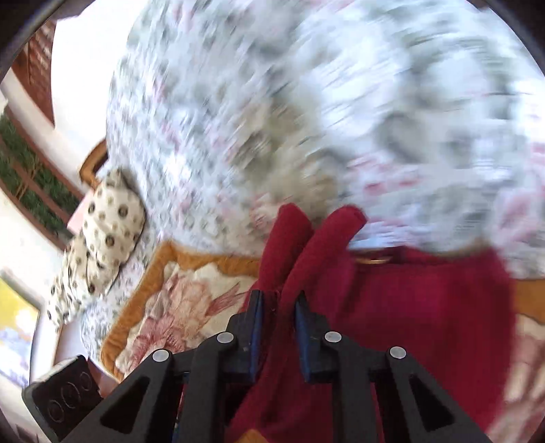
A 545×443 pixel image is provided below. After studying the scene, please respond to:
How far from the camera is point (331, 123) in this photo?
0.635 feet

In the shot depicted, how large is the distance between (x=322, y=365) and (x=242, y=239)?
1.066ft

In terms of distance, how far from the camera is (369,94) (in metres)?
0.16

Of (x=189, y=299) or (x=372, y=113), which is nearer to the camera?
(x=372, y=113)

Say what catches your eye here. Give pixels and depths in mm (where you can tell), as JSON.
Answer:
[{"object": "spotted cream pillow", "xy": [107, 222], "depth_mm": 491}, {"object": "red garment", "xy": [427, 308]}, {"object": "floral bedsheet", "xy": [306, 102], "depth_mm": 199}, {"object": "blanket", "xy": [189, 301], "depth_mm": 409}]

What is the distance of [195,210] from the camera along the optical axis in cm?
42.4

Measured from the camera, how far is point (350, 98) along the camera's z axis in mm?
171

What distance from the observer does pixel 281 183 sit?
260mm

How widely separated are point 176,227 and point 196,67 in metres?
0.40

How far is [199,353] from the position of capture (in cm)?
6.1

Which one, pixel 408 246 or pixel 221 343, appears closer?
pixel 221 343

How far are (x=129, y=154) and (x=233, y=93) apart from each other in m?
0.46

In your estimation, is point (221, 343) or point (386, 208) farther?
point (386, 208)

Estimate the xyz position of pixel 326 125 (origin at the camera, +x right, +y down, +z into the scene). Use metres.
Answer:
(0.054, -0.100, 0.198)

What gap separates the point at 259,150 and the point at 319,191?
94 mm

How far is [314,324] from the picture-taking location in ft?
0.27

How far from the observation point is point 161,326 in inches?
15.61

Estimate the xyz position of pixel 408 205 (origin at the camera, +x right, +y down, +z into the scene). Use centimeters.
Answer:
(13.2, -1.8, 17.6)
